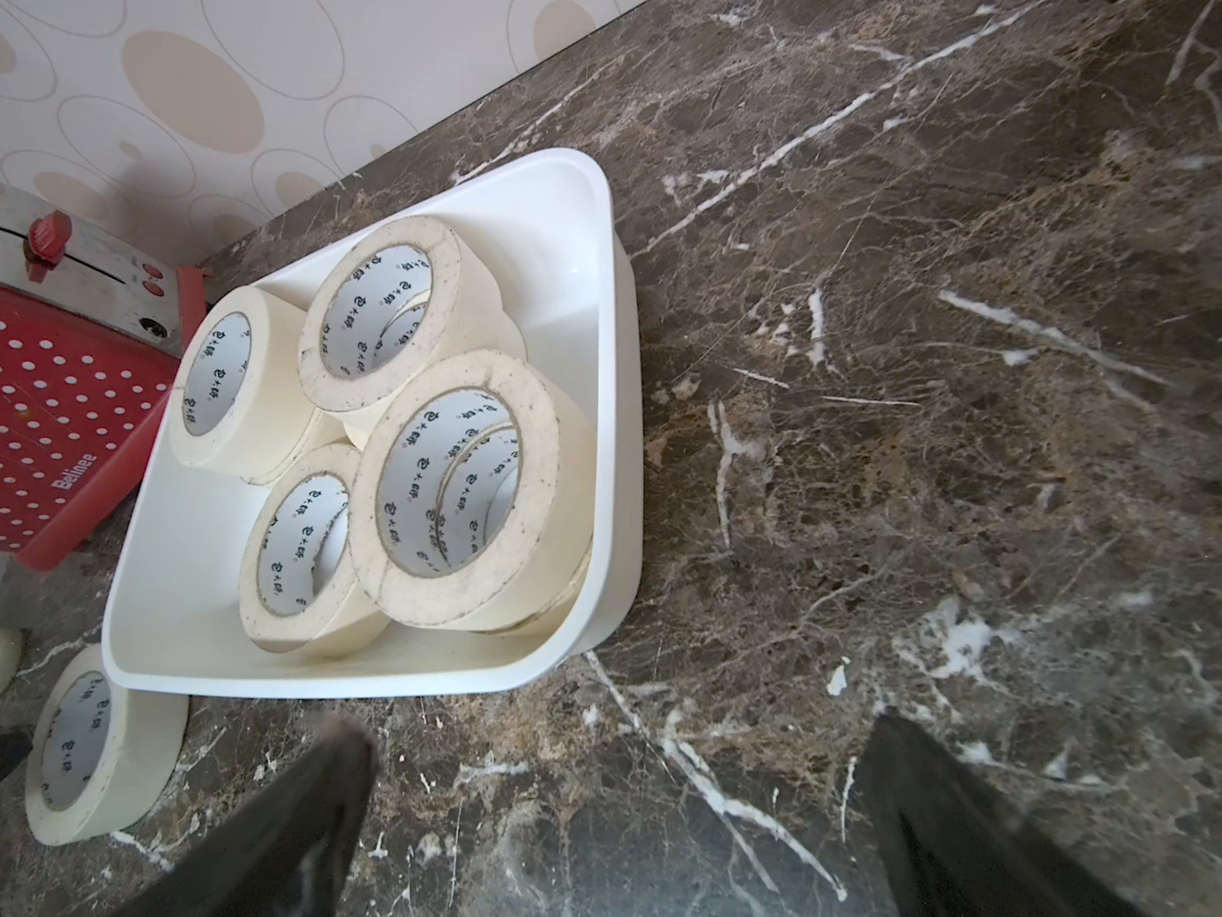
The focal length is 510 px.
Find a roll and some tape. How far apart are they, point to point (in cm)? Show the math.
Roll: at (99, 804), depth ~ 32.7 cm
Tape: at (476, 472), depth ~ 27.8 cm
Difference across the image ~ 32.3 cm
Depth difference = 32.7 - 27.8 = 4.9 cm
Distance = sqrt(difference across the image**2 + depth difference**2) = sqrt(32.3**2 + 4.9**2) = 32.7 cm
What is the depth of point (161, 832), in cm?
34.4
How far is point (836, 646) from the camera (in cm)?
21.1
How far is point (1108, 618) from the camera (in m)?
0.179
